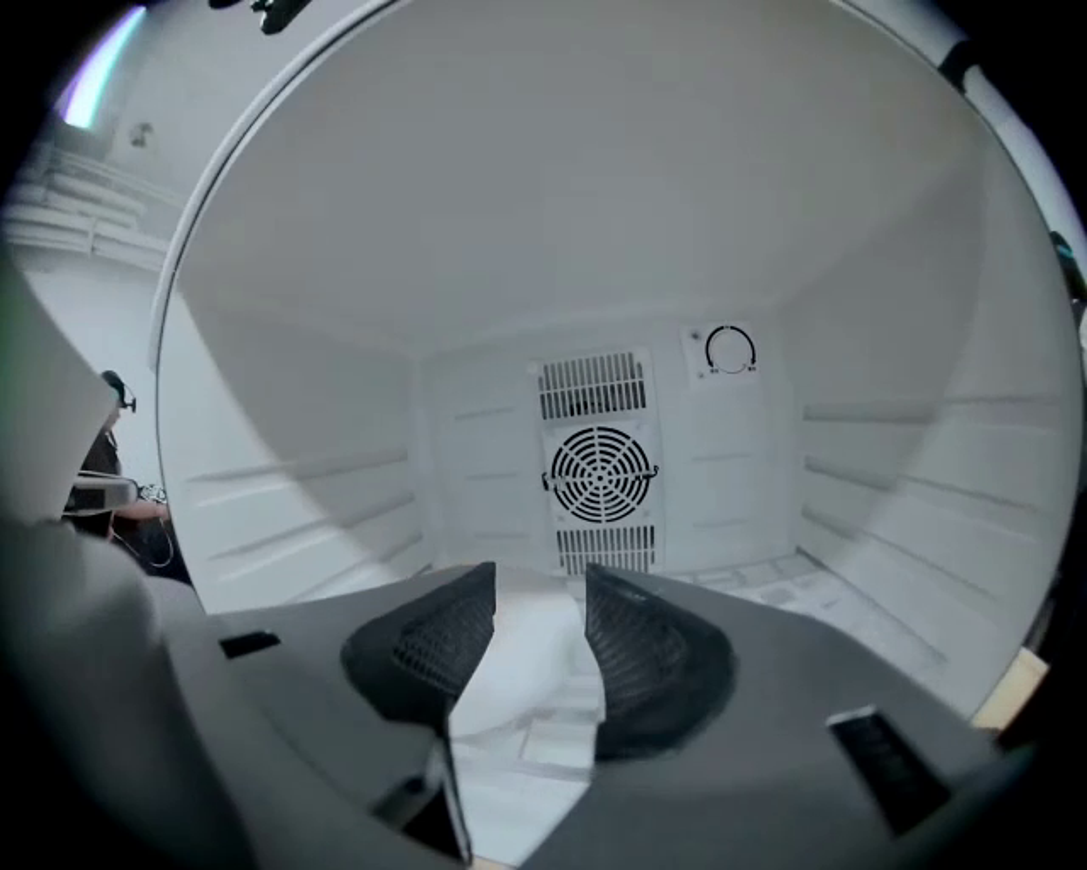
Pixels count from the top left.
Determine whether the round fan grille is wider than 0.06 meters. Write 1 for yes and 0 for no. 1
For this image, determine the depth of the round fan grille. 0.207 meters
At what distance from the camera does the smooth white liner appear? 0.133 meters
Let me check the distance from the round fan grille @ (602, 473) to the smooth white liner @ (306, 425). 0.220 meters
